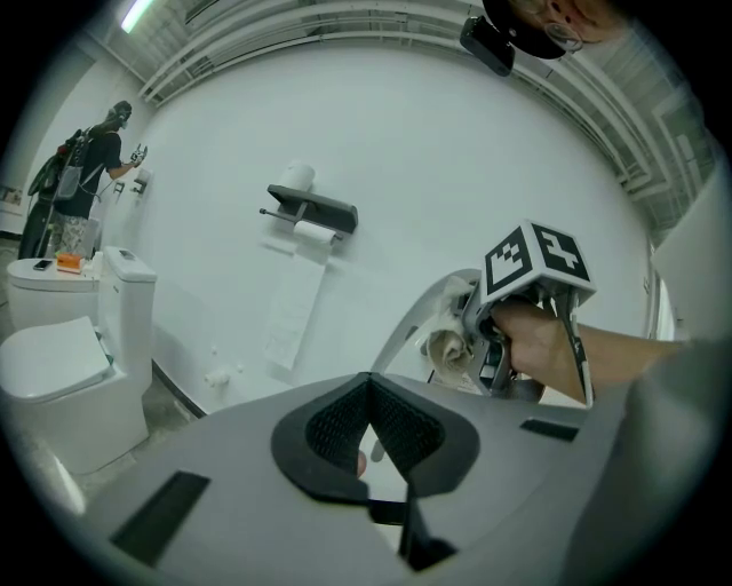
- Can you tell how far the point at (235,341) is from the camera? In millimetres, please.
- 527mm
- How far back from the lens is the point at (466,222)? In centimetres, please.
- 49.3cm
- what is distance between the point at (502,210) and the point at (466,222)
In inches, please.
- 6.9in
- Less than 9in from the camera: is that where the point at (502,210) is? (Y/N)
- N
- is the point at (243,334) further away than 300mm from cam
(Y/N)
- Y
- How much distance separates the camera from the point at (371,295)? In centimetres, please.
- 50.3cm
